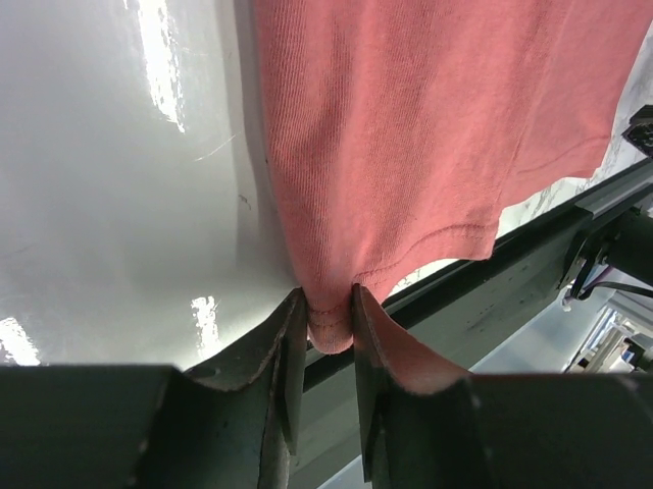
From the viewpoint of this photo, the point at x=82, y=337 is 109 millimeters away.
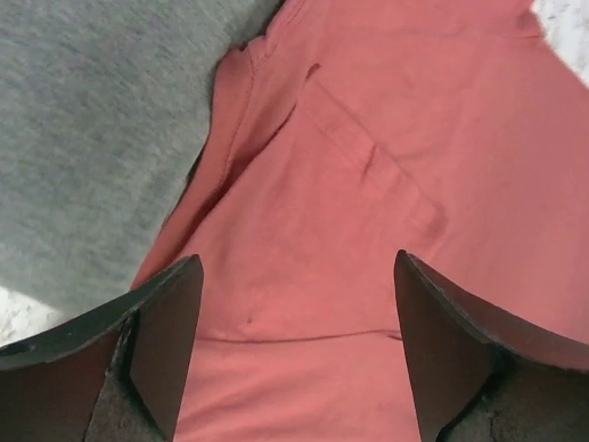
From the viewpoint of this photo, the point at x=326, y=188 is 303 millimeters away.
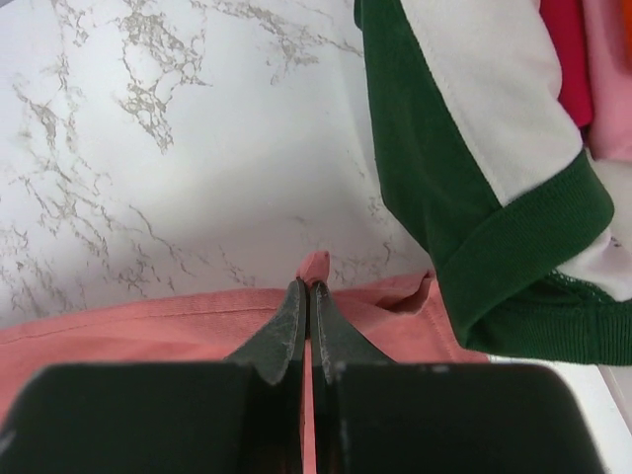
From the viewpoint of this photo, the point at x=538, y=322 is 136 millimeters away.
